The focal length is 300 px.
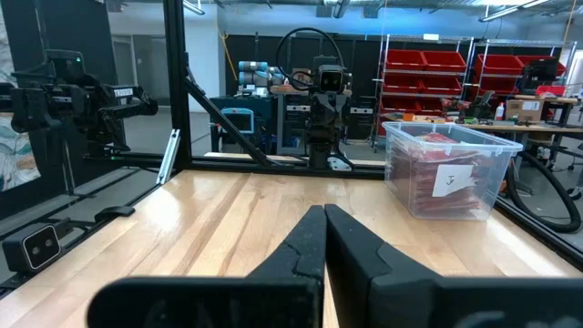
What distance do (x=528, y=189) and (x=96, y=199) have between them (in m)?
4.220

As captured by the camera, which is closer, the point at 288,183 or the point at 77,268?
the point at 77,268

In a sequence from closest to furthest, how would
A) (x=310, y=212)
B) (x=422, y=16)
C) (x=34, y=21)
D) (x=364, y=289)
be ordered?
(x=364, y=289), (x=310, y=212), (x=34, y=21), (x=422, y=16)

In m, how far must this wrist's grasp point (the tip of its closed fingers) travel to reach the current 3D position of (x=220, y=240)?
0.377

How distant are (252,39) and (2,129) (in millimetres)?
3365

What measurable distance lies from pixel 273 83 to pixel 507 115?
258.2cm

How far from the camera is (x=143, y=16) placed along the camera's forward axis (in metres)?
4.401

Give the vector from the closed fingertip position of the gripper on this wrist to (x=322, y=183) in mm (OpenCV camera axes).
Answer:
(63, 25, 610)

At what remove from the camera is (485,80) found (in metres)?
4.142

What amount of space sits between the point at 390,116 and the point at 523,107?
55.23 inches

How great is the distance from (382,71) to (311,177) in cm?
414.0

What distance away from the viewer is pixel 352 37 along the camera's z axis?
4457 millimetres

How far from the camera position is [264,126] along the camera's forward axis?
9.225 feet

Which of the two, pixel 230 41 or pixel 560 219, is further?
pixel 230 41

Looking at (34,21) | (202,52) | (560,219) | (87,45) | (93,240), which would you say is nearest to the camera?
(93,240)

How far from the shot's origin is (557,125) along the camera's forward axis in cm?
308.9

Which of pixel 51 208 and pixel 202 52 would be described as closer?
pixel 51 208

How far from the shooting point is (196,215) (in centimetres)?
53.0

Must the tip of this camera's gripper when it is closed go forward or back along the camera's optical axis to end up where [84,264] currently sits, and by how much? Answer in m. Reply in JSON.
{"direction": "forward", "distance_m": 0.274}

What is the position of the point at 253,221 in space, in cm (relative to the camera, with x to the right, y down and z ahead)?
(-6.8, 9.8, 51.5)

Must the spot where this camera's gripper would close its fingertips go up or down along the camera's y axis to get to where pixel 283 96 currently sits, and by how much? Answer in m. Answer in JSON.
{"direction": "up", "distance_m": 0.661}

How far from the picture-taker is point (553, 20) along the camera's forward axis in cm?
429.1

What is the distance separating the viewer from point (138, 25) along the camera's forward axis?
442.9 centimetres

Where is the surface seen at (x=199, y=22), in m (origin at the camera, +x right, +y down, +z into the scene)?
(-1.591, -2.466, 5.028)

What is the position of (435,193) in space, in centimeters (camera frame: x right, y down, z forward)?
(25.6, 4.9, 52.4)

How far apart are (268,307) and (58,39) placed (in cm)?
319.4

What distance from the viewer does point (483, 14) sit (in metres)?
4.451
